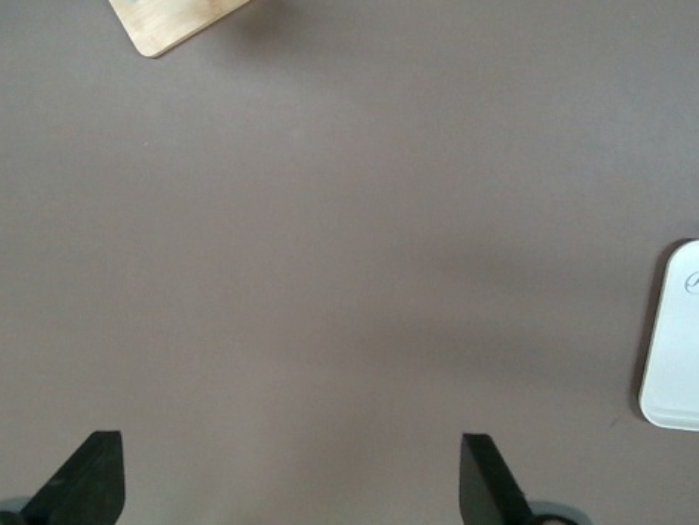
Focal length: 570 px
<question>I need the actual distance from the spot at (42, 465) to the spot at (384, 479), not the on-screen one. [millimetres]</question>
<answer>420</answer>
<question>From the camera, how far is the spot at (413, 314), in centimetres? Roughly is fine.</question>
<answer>66</answer>
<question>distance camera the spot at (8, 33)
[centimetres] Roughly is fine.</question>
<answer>59</answer>
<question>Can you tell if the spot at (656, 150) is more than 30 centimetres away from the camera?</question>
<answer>Yes.</answer>
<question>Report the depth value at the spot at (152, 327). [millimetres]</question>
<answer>658</answer>
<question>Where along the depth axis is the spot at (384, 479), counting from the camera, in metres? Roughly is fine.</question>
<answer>0.70</answer>
